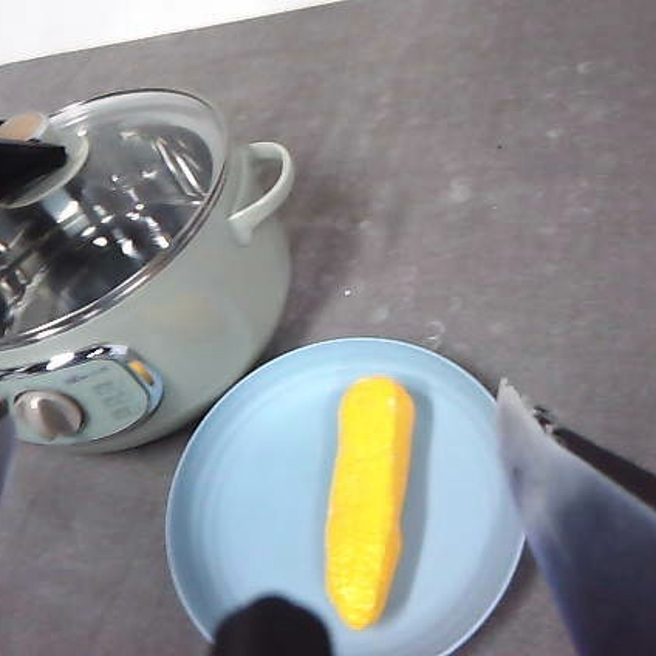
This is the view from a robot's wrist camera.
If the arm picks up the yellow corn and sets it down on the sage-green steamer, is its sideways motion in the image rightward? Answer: no
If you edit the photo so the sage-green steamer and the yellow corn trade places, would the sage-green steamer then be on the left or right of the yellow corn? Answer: right
